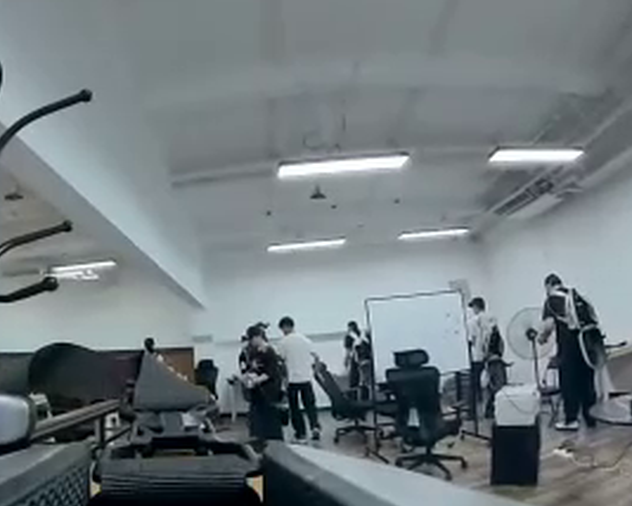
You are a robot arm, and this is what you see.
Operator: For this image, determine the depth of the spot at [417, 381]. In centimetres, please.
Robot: 329.4 centimetres or so.
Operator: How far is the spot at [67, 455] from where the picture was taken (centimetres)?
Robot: The depth is 6.3 centimetres.
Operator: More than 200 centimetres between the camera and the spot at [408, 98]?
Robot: yes
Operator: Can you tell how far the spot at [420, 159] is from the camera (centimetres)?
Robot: About 439.0 centimetres.
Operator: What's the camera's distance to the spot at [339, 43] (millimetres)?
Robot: Maybe 2704 millimetres.
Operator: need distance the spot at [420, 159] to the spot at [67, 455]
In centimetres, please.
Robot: 465.9 centimetres
